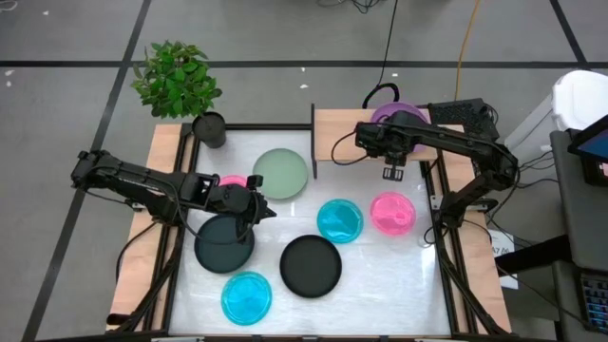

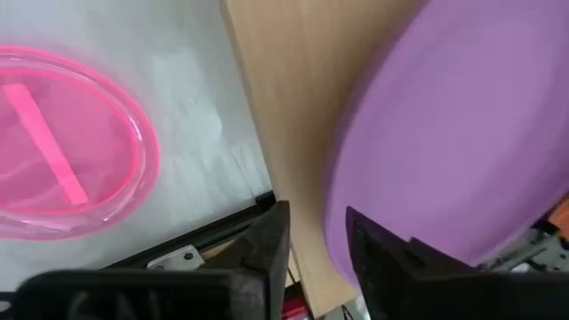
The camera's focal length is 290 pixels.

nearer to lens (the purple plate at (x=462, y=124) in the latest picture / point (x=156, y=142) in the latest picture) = The purple plate at (x=462, y=124) in the latest picture.
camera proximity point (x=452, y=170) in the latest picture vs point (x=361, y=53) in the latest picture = Point (x=361, y=53) in the latest picture.
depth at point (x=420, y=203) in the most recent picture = 19.2 cm.
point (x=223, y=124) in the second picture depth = 27.0 cm.
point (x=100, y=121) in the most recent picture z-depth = 22.6 cm.
